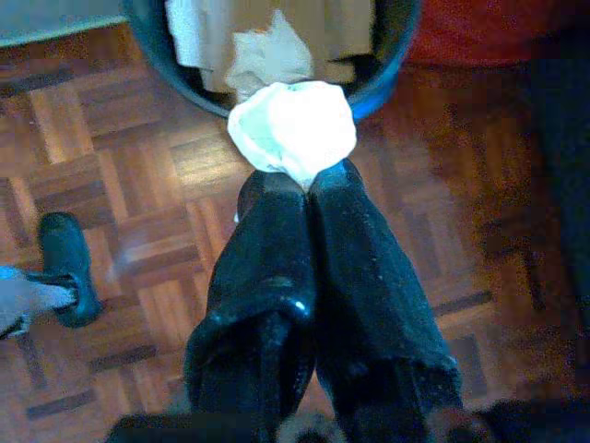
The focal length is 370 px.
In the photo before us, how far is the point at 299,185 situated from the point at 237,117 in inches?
0.76

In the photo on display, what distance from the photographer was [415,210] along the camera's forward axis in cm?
66.9

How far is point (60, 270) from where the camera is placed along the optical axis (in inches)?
24.32

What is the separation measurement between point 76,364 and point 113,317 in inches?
4.16

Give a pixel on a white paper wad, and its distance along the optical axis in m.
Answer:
[291,129], 0.073 m

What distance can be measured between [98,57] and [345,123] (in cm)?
67.9

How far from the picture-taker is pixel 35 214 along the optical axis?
63.5 centimetres

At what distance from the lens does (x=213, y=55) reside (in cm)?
46.9

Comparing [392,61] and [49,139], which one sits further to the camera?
[49,139]

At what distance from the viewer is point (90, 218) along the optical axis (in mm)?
638

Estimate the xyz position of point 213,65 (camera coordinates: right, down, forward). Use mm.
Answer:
(-99, -195, 470)

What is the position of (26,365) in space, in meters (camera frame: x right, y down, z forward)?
(-0.459, 0.253, 0.644)

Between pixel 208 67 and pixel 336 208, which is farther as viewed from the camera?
pixel 208 67

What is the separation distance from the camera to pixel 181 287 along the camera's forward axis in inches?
25.82

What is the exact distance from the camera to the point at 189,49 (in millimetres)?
443

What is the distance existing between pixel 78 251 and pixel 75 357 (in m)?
0.19

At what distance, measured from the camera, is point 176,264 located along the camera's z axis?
2.143 feet
